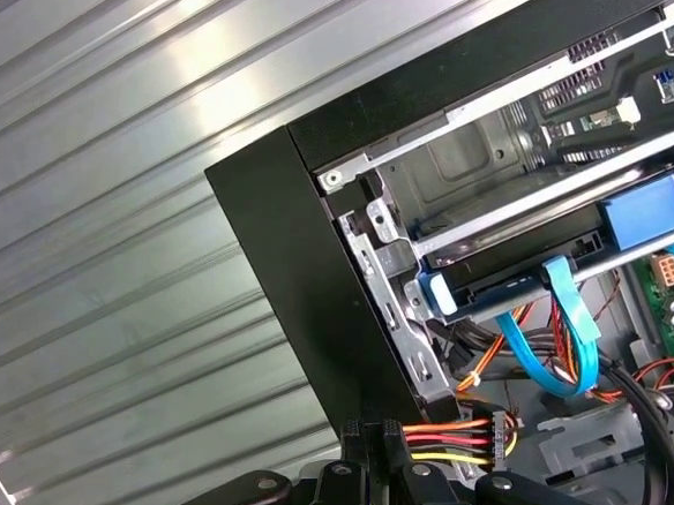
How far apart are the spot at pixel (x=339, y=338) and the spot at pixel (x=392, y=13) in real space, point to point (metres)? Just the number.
0.247
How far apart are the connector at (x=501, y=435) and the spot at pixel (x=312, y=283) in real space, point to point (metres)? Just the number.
0.088
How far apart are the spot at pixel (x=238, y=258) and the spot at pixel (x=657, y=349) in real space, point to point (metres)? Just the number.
0.318
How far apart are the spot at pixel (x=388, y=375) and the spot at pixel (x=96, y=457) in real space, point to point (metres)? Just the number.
0.355
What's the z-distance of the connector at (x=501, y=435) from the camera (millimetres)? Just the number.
161
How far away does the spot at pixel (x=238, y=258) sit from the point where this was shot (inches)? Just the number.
14.1
